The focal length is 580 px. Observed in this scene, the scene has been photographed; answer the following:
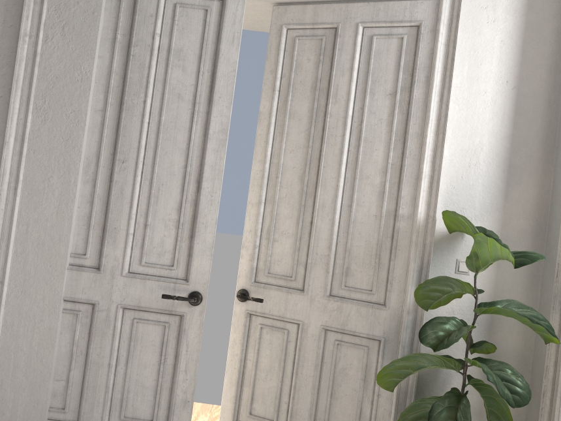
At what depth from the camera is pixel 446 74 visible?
3150 millimetres

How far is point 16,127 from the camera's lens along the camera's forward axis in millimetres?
3193

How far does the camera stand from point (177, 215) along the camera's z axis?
322cm

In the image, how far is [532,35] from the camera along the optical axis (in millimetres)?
3167

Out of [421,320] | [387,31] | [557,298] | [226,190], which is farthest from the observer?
[226,190]

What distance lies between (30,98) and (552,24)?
2902 mm

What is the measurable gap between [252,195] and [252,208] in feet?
0.27

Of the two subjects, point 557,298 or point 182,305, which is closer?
point 557,298

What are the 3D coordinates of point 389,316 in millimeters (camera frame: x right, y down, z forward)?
(601, 581, 3185)

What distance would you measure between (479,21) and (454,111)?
0.52 metres

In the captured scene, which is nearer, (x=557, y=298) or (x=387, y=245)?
(x=557, y=298)

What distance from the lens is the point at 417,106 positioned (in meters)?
3.20

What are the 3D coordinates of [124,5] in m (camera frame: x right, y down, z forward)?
(-0.88, -1.15, 3.25)

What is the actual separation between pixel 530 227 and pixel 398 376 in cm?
109

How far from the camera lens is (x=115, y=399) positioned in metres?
3.20

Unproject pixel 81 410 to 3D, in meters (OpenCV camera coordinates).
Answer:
(-1.09, 1.10, 3.19)

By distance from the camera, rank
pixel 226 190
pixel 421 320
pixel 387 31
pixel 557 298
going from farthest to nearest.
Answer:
pixel 226 190, pixel 387 31, pixel 421 320, pixel 557 298

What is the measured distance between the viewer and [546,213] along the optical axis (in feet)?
10.3

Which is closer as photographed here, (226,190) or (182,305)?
(182,305)

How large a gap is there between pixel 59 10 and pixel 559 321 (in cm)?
311

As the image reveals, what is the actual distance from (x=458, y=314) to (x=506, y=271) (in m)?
0.35

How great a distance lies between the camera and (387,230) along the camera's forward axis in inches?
128

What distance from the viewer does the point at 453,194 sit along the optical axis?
3155mm
